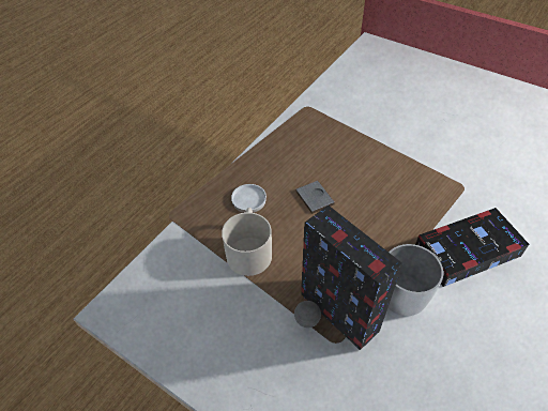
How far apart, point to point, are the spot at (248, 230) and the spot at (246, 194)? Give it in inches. 4 inches
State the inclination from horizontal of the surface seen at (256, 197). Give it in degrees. 1 deg
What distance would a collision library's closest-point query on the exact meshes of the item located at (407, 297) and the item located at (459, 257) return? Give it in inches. 1 inch
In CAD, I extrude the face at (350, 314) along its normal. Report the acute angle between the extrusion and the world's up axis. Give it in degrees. 90 deg
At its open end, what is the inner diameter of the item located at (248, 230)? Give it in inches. 3 inches
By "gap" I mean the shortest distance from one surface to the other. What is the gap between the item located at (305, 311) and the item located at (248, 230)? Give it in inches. 4 inches
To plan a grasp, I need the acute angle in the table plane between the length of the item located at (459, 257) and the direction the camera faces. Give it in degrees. 70 deg
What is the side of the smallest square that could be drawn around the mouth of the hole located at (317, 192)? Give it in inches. 1 inch
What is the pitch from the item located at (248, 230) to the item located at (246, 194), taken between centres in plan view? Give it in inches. 5 inches
